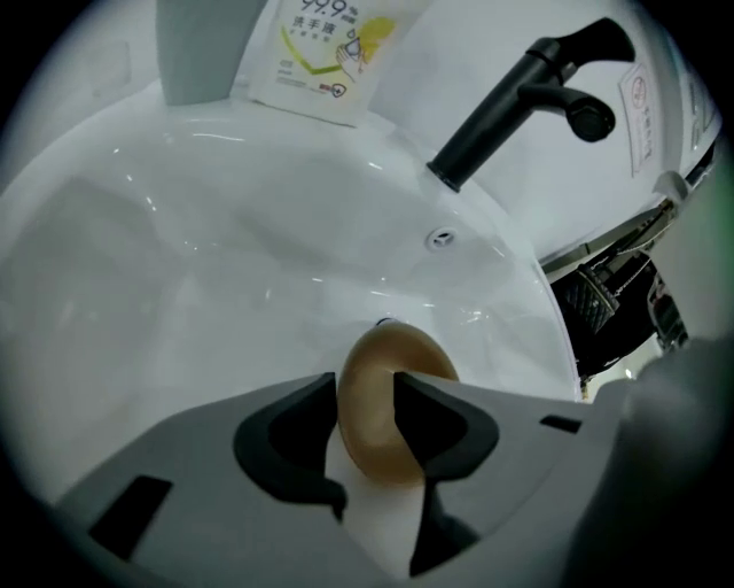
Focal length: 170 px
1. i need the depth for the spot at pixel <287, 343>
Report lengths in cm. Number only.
14.5
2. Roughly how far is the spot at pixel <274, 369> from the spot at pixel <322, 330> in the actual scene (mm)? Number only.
57
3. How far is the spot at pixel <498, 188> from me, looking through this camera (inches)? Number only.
9.0
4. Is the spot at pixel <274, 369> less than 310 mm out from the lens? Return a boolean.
True
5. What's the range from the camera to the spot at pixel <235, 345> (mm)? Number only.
124
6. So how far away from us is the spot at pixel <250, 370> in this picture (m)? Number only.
0.124
